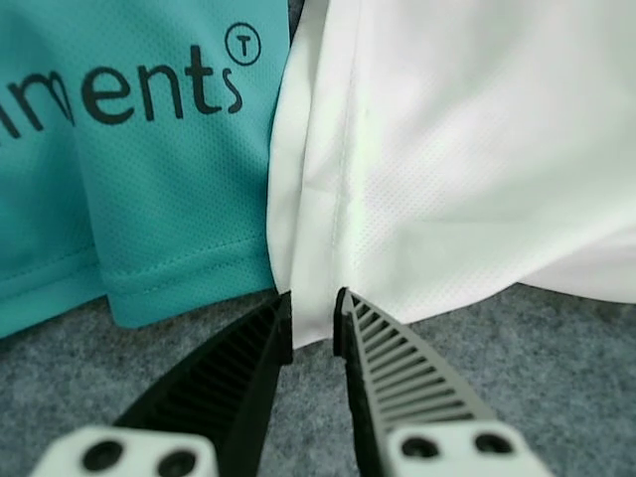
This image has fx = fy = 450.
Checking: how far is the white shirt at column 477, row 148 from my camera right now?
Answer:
16 centimeters
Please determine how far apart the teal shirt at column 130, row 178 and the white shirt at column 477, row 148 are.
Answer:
11 centimeters
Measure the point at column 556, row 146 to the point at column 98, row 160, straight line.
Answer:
14 centimeters
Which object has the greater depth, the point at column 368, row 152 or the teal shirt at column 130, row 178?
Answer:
The point at column 368, row 152
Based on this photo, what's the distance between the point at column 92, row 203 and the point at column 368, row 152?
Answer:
9 centimeters
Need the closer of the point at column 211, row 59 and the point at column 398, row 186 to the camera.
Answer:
The point at column 211, row 59
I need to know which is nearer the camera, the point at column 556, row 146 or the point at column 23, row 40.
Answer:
The point at column 23, row 40
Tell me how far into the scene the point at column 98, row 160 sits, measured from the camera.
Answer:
11 centimeters
